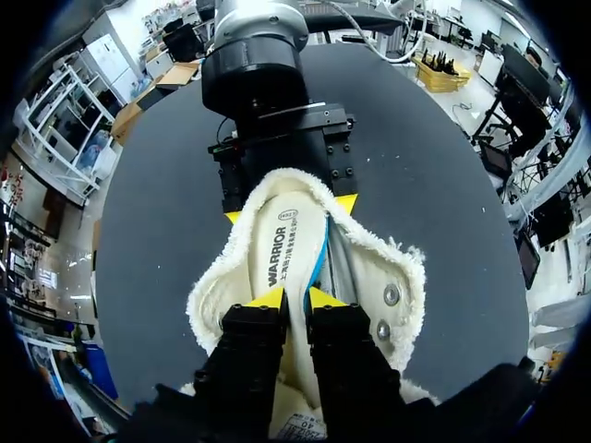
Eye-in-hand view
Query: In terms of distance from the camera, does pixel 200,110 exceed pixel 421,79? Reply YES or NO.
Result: NO
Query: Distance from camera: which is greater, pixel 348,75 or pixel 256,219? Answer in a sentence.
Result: Pixel 348,75 is more distant.
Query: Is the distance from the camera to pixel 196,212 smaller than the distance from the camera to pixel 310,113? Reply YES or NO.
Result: NO
